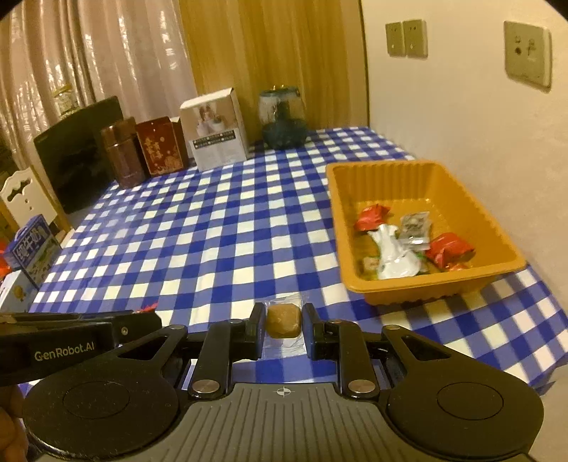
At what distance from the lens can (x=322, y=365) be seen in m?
0.235

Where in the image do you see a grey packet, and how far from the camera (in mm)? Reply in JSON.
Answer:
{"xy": [414, 226], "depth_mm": 332}

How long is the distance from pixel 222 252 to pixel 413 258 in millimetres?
264

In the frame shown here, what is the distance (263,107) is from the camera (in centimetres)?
62.0

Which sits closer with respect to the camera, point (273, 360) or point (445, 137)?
point (273, 360)

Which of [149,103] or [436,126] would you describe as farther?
[149,103]

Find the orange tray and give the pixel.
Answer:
(359, 270)

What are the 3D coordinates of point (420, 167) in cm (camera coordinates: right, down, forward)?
(23.9, -13.2, 39.7)

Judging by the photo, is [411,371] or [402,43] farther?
[402,43]

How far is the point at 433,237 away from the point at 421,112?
32.1 cm

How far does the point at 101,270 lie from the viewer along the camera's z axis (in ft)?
1.310

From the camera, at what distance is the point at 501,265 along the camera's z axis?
0.204 metres

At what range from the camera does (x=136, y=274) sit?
1.258ft

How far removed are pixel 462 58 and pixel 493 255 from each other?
337 millimetres

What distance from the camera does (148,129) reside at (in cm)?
59.9

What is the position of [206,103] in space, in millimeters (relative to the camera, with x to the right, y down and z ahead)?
(-177, -334, 552)

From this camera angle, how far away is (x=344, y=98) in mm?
709

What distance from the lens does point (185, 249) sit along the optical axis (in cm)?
41.4

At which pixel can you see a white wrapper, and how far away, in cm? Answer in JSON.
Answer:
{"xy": [394, 256], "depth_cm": 29.2}

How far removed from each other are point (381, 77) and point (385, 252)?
574 mm
